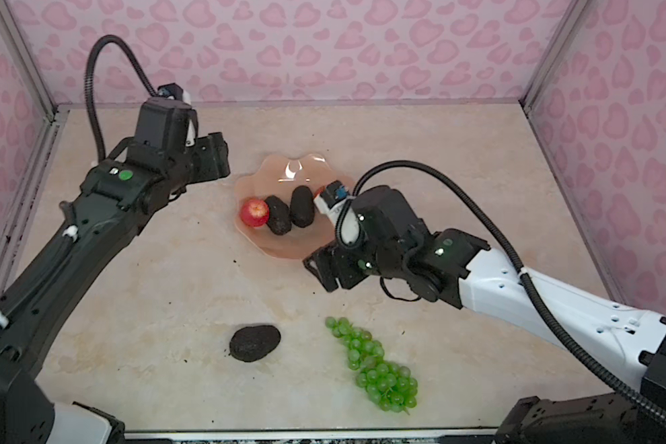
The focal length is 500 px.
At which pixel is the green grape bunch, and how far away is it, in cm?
(392, 386), 78.6 cm
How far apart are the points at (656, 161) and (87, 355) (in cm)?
105.0
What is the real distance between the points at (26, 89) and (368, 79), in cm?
81.1
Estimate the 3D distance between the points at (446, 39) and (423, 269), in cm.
69.7
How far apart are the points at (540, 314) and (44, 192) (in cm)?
95.4
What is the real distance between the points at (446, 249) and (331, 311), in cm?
37.0
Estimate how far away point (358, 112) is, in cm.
122.4
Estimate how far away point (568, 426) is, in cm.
56.5
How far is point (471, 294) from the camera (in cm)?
55.4
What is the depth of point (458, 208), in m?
0.625
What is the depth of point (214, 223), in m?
1.025
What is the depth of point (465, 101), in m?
1.258
